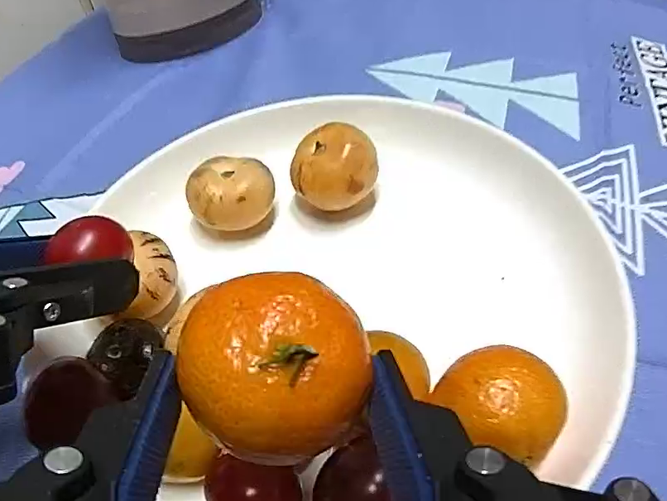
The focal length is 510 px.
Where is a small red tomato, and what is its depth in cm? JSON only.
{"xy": [88, 236], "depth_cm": 16.8}
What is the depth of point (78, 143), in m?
0.383
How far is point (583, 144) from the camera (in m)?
0.272
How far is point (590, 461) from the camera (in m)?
0.127
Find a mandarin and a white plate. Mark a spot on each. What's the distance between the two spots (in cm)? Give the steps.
Mandarin: at (272, 359), depth ≈ 9.9 cm
White plate: at (475, 248), depth ≈ 22.7 cm
Gap across the image ≈ 9.8 cm
Depth gap = 22.7 − 9.9 = 12.8 cm
Total distance = √(gap across the image² + depth gap²) = √(9.8² + 12.8²) = 16.1 cm
